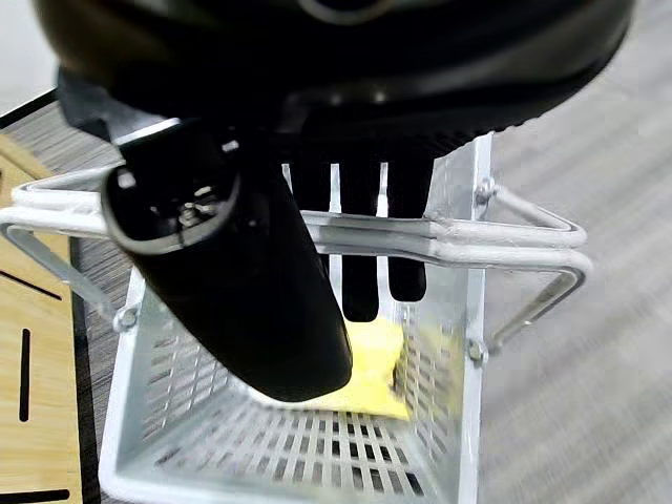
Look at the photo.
I need the depth offset of the spot at (291,427) relative to the spot at (103,213), please. Round it. Don't use digits.
Answer: Twenty-five centimetres
I need the depth offset of the spot at (649,170) relative to the spot at (608,290), please. Round it. Don't use digits.
Answer: Twelve centimetres
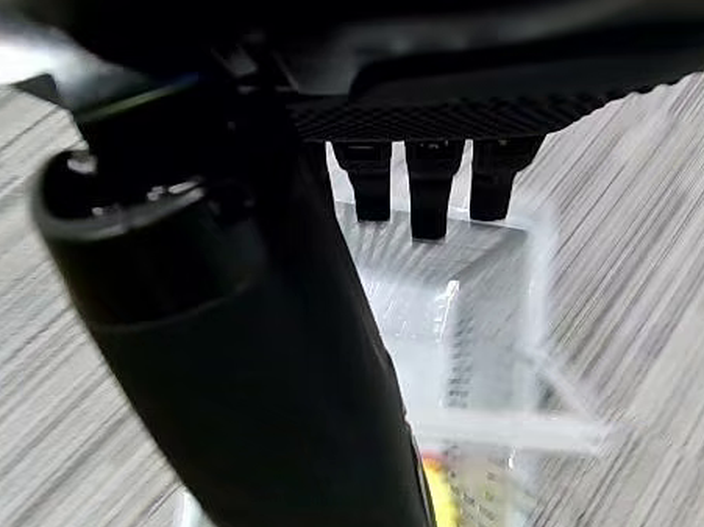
I need the depth offset of the spot at (628,262) relative to the spot at (83,78), please. Round it. Don't use digits.
Answer: Sixty-two centimetres
I need the depth offset of the spot at (667,297) relative to the spot at (322,128), please. Round it. Don't use digits.
Answer: Fifty-seven centimetres
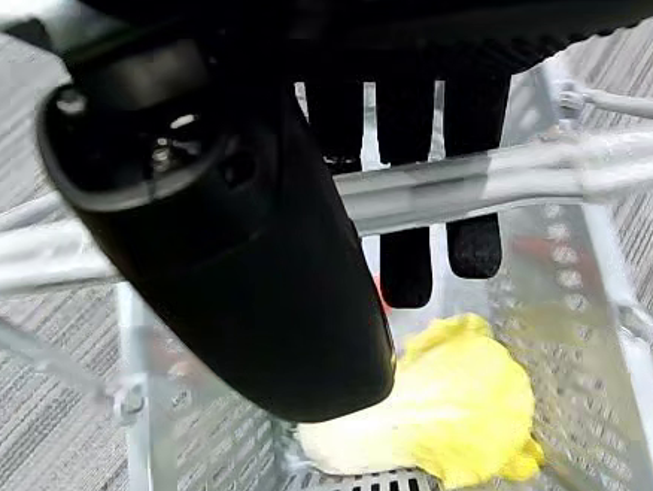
I need the depth offset of the spot at (12,469) relative to the spot at (573,175), please. Round it. Don't use digits.
Answer: Fifty-two centimetres
